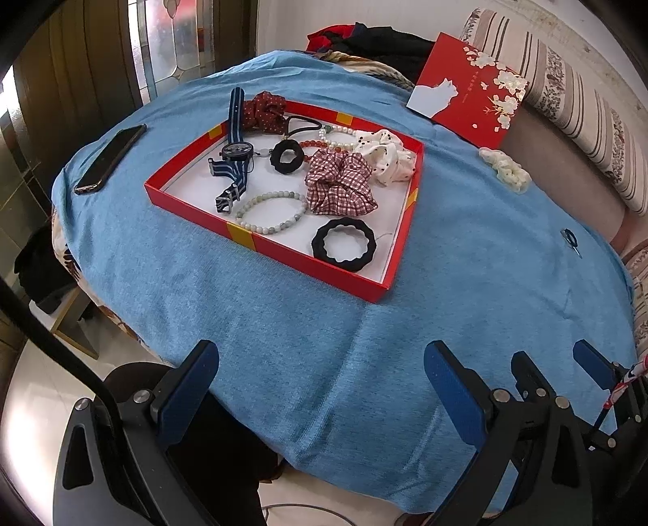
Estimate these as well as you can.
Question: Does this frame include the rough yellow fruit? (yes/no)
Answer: no

Question: Is the checked scrunchie less than 33 centimetres away from where the picture was taken? (yes/no)
Answer: yes

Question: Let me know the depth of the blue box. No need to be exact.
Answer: no blue box in this image

Question: For this image, determine the depth of the striped-strap watch. No need to be exact.
Answer: 26 centimetres

Question: distance between point 316,242 and point 506,125? No need to be exact.
Answer: 54 centimetres

Question: Which is the closer of the two, the white dotted scrunchie or point 356,408?
Answer: point 356,408

Question: From the camera's point of view, which is nearer: the cream scrunchie seen at 506,171 or point 137,334?
Answer: point 137,334

